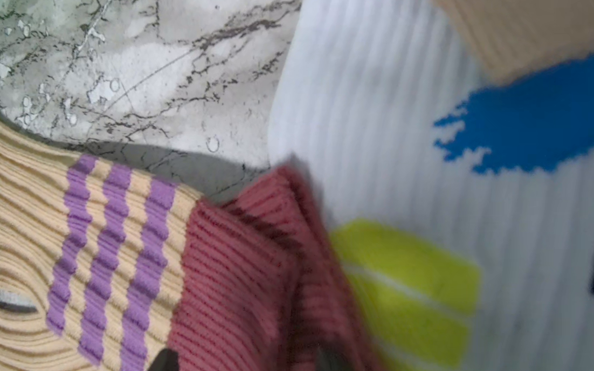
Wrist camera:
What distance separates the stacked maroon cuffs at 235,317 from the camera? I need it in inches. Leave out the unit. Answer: 4.5
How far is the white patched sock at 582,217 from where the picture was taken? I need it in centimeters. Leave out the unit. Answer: 8.6
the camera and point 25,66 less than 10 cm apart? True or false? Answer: false
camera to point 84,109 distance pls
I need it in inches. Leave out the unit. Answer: 6.0
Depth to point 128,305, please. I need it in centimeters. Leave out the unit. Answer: 14.1
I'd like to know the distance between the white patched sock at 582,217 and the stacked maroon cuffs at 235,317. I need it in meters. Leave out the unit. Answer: 0.091
